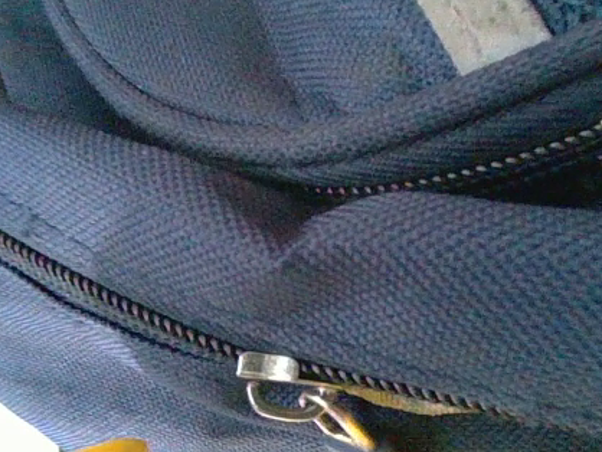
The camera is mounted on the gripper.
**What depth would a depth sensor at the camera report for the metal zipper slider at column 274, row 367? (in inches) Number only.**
2.9

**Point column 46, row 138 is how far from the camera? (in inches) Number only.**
3.5

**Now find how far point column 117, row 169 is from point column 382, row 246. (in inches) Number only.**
1.6

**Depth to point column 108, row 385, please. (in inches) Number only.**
3.8

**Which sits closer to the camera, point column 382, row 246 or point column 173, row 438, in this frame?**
point column 382, row 246

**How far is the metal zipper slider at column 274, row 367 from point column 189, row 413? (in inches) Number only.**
1.2

